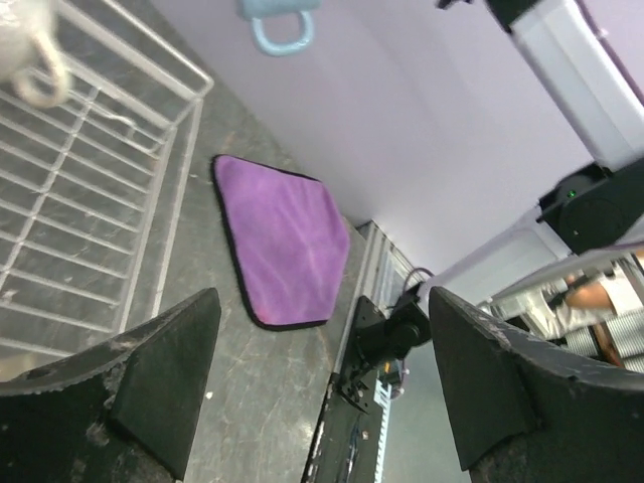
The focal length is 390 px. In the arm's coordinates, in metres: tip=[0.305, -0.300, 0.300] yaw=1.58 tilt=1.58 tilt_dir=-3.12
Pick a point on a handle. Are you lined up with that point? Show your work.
Handle: at (274, 49)
Going straight down, the gripper lands at: (71, 437)
Offset right in the picture ~ 0.006 m
Offset up in the picture ~ 0.357 m
Picture right, in the arm's axes = (cos(yaw), sin(yaw)) = (cos(1.58), sin(1.58)) = (-0.009, 1.000)
Picture up, in the arm's axes = (-sin(yaw), cos(yaw)) = (-1.000, -0.009)
Move = offset right * picture right + offset up * picture up = 0.006 * (-0.009, 1.000) + 0.357 * (-1.000, -0.009) = (-0.357, 0.003) m
Goal = tip + move = (0.305, -0.300) + (-0.357, 0.003) = (-0.052, -0.297) m
Length of the move = sqrt((-0.357)**2 + 0.003**2) = 0.357 m
Lined up (within 0.02 m)? 0.357 >= 0.02, so no
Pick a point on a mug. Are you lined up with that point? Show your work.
Mug: at (27, 20)
Going straight down, the gripper lands at: (71, 437)
Offset right in the picture ~ -0.171 m
Offset up in the picture ~ 0.248 m
Picture right, in the arm's axes = (cos(yaw), sin(yaw)) = (cos(1.58), sin(1.58)) = (-0.009, 1.000)
Picture up, in the arm's axes = (-sin(yaw), cos(yaw)) = (-1.000, -0.009)
Move = offset right * picture right + offset up * picture up = -0.171 * (-0.009, 1.000) + 0.248 * (-1.000, -0.009) = (-0.246, -0.173) m
Goal = tip + move = (0.305, -0.300) + (-0.246, -0.173) = (0.059, -0.473) m
Length of the move = sqrt((-0.246)**2 + (-0.173)**2) = 0.301 m
Lined up (within 0.02 m)? 0.301 >= 0.02, so no
